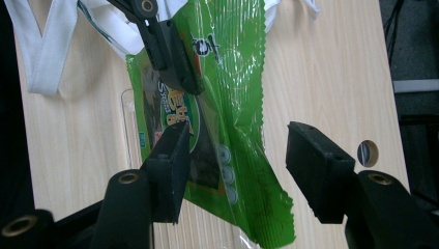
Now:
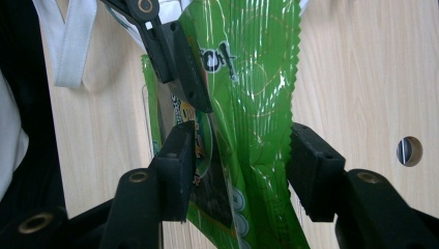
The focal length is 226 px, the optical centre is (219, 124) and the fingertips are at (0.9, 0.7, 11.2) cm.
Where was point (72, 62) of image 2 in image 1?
[49, 69]
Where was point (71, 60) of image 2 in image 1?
[48, 67]
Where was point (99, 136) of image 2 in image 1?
[75, 144]
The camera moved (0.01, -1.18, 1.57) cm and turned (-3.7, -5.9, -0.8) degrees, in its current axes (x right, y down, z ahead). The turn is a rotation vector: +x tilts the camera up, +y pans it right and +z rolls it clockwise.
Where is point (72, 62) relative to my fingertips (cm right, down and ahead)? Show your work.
Match in image 1: (49, 69)
Lens distortion: small, but the shift is too small to rely on once the turn is undone
Depth by eye ≈ 23.9 cm
Right of the camera = (x - centre x) * depth / focal length = (72 - 219) * 23.9 / 226 = -15.5 cm
Down from the camera = (y - centre y) * depth / focal length = (62 - 124) * 23.9 / 226 = -6.6 cm
Offset = (right, down, depth) - fingertips = (-15.5, -6.6, 23.9) - (0.9, 0.7, 11.2) = (-16.4, -7.3, 12.7) cm
Between the fingers? no
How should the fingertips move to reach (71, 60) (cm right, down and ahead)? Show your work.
Match in image 1: (48, 67)
Lens distortion: small
Corrected for the turn = (48, 67) rotated by (3.7, 5.9, 0.8) degrees = (80, 54)
Disparity in x = 80 - 71 = 9 px, too small to triangulate
Depth by eye ≈ 23.7 cm
Right of the camera = (x - centre x) * depth / focal length = (71 - 219) * 23.7 / 226 = -15.5 cm
Down from the camera = (y - centre y) * depth / focal length = (60 - 124) * 23.7 / 226 = -6.7 cm
Offset = (right, down, depth) - fingertips = (-15.5, -6.7, 23.7) - (0.9, 0.7, 11.2) = (-16.4, -7.4, 12.5) cm
Between the fingers? no
